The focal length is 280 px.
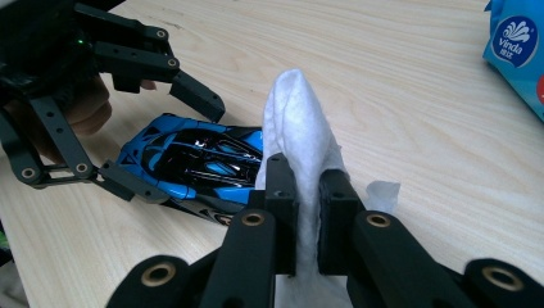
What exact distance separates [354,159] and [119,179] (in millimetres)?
144

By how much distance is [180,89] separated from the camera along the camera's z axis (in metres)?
0.192

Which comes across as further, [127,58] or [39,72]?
[127,58]

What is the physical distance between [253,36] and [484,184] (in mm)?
258

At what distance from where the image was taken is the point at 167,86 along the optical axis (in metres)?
0.293

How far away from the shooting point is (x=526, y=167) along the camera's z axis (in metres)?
0.157

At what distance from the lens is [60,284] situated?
0.181m

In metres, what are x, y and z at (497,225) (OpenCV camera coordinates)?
(0.117, 0.037, 0.143)

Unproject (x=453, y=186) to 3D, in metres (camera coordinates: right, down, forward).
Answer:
(0.105, 0.019, 0.160)

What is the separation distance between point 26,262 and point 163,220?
105mm

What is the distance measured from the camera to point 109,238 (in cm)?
19.4

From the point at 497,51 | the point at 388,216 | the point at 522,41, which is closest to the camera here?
the point at 388,216

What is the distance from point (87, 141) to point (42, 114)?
0.132 metres

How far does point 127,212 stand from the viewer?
0.669ft

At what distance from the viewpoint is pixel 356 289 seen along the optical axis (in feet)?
0.222

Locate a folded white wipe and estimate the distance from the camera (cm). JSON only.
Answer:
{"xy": [295, 108], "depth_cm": 9.6}

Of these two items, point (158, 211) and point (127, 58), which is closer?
point (127, 58)

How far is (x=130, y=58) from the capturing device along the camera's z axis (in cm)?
17.2
